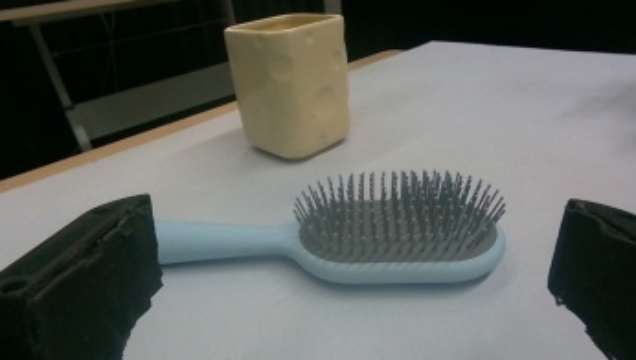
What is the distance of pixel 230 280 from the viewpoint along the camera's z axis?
232 millimetres

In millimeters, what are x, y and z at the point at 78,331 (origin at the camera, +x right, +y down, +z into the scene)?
(-38, 24, 62)

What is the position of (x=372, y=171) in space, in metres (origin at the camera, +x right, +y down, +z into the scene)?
(0.045, -0.007, 0.331)

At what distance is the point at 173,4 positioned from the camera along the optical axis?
1.751 metres

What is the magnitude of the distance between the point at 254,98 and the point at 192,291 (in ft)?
0.600

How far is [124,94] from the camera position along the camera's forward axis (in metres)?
1.696

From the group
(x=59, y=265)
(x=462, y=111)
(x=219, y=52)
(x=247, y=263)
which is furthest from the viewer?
(x=219, y=52)

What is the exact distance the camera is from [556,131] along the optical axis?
1.185ft

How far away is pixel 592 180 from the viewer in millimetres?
284

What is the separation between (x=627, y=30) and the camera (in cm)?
65.0

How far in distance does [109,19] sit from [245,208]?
5.546 feet

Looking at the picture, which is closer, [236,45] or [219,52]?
[236,45]

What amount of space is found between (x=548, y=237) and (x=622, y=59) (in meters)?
0.431

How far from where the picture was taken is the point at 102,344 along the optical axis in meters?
0.068

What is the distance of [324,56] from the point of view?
33.2cm

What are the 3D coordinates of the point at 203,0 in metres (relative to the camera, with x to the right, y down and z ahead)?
(-0.514, -0.801, 1.812)

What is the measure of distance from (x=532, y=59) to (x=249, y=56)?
439 millimetres

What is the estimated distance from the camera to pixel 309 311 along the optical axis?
20.5cm

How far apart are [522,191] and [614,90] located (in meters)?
0.251

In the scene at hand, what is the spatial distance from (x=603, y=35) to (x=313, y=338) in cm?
76.1

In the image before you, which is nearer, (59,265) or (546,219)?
(59,265)

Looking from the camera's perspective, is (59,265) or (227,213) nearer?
(59,265)

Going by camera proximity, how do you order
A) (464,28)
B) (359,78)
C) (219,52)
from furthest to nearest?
(219,52)
(464,28)
(359,78)
